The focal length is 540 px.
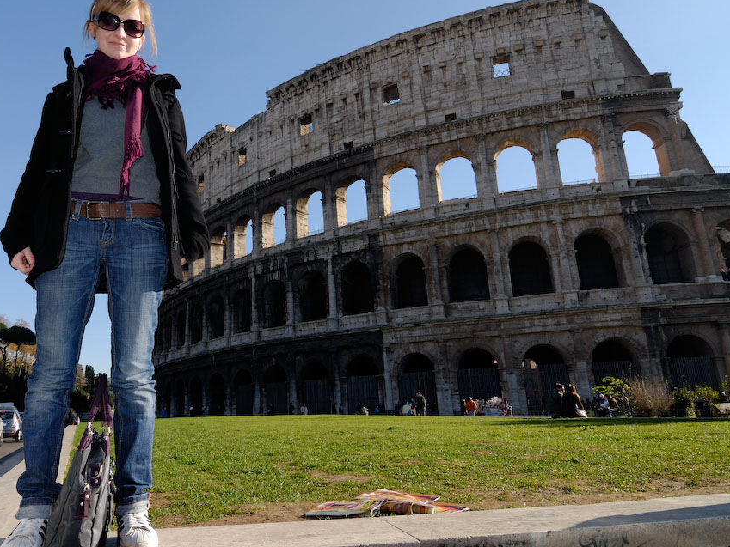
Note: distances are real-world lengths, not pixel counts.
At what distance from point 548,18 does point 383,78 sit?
8.18 meters

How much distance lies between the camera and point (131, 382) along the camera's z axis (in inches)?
98.8

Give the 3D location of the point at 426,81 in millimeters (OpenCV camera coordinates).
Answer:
(3024, -9396, 26059)

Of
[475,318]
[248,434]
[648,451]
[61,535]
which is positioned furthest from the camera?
[475,318]

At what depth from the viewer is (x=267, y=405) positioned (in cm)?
2711

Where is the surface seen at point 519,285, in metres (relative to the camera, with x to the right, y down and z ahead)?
(6.92, 0.53, 24.06)

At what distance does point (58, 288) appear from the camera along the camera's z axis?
2549 mm

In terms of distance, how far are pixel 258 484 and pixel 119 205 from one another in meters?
3.34

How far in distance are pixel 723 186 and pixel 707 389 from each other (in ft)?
34.3

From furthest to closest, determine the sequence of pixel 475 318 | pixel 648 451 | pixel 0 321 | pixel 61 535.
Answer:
pixel 0 321 → pixel 475 318 → pixel 648 451 → pixel 61 535

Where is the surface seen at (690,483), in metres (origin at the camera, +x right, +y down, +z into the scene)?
(2.75, 1.77, 4.58)

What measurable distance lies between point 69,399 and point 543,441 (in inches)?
259

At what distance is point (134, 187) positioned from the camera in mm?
2742

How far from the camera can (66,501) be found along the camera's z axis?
7.01 feet

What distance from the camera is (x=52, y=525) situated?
213 centimetres

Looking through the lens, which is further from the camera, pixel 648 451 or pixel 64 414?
pixel 648 451

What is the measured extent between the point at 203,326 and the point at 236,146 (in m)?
11.0

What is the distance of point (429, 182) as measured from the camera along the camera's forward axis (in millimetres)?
24873

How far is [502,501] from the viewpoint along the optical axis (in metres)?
3.99

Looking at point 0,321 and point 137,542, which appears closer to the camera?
point 137,542

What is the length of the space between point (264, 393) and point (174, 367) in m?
9.15

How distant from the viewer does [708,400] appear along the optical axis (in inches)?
601

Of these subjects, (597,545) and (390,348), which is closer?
(597,545)
